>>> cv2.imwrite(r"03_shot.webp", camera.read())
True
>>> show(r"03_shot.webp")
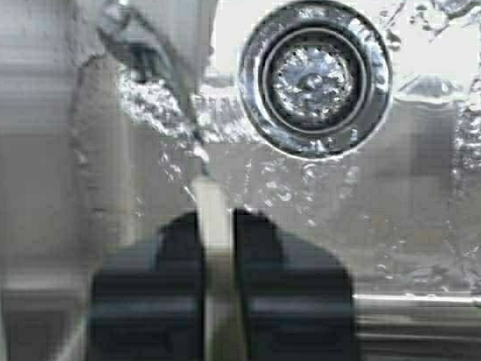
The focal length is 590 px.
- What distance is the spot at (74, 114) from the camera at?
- 33.7 centimeters
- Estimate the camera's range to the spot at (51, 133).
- 32.4 centimeters
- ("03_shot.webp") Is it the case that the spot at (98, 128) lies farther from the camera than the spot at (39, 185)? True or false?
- true
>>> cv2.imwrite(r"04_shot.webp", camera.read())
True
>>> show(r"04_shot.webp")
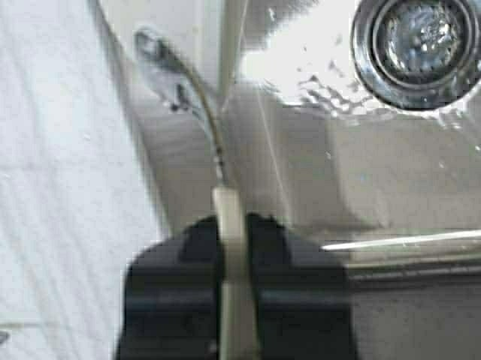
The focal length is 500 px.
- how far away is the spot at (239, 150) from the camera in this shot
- 41.1 centimeters
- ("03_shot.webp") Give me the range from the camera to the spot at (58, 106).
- 33.1 centimeters
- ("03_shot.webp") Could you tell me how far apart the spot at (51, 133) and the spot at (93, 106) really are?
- 4.4 centimeters
